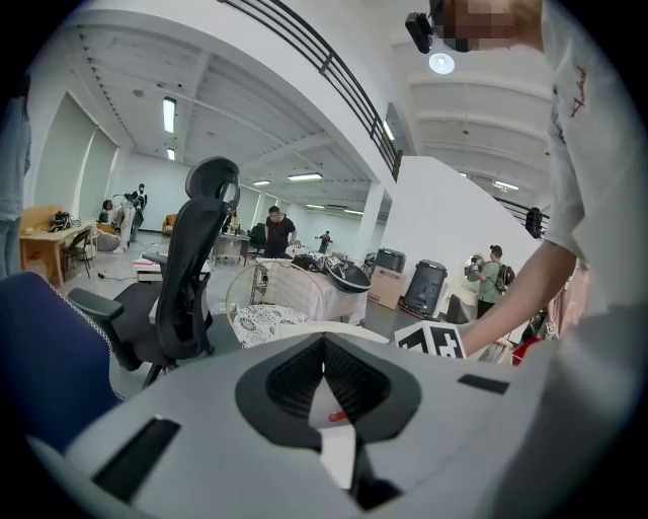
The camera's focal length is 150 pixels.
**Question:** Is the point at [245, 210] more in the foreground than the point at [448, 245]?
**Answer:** No

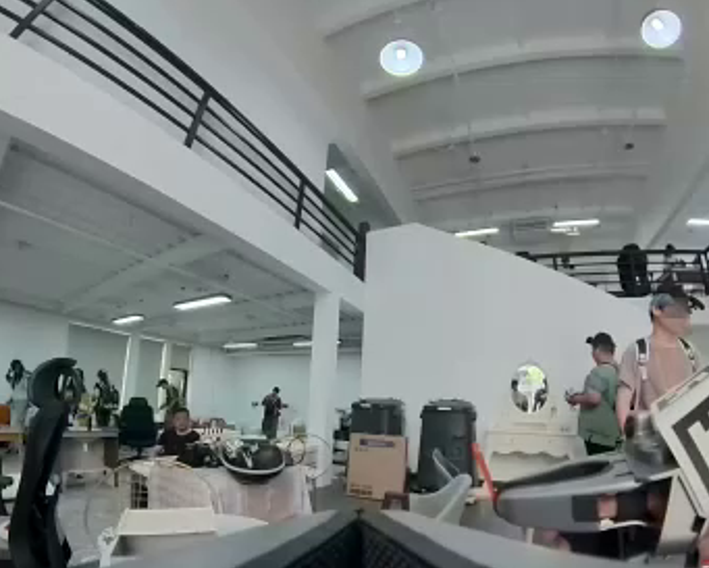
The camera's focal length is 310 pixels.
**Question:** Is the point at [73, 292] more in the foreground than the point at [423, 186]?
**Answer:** Yes

